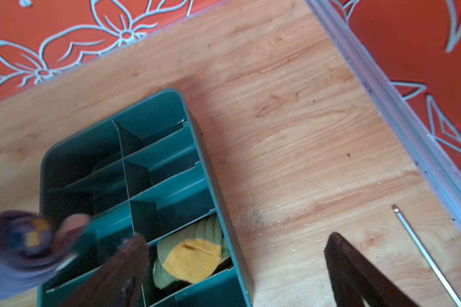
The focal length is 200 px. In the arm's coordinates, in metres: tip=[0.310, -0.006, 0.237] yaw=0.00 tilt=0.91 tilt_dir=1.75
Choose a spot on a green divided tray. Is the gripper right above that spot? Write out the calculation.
Green divided tray: at (129, 173)
Spot straight below the gripper: (267, 231)
Gap right in the picture ~ -0.198 m
Gap up in the picture ~ 0.075 m
Picture right, in the arm's axes = (cos(yaw), sin(yaw)) = (cos(0.00), sin(0.00)) = (1.000, 0.000)
Picture up, in the arm's axes = (-sin(yaw), cos(yaw)) = (0.000, 1.000)
Move = gap right * picture right + gap up * picture up = -0.198 * (1.000, 0.000) + 0.075 * (0.000, 1.000) = (-0.198, 0.075) m
New position = tip + move = (0.310, -0.006) + (-0.198, 0.075) = (0.112, 0.069) m
Length of the move = sqrt((-0.198)**2 + 0.075**2) = 0.212 m
Lined up (within 0.02 m)? 0.212 >= 0.02, so no
